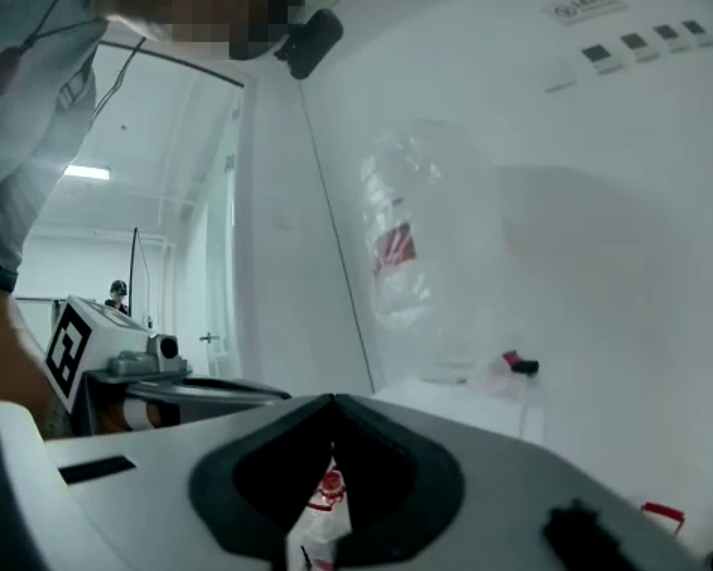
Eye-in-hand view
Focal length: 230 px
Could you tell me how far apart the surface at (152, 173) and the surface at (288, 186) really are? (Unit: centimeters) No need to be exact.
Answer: approximately 295 cm
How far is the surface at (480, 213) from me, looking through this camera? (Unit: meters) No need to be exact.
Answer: approximately 0.30 m
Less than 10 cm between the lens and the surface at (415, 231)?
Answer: no
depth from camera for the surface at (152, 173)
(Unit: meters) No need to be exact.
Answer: approximately 2.16 m
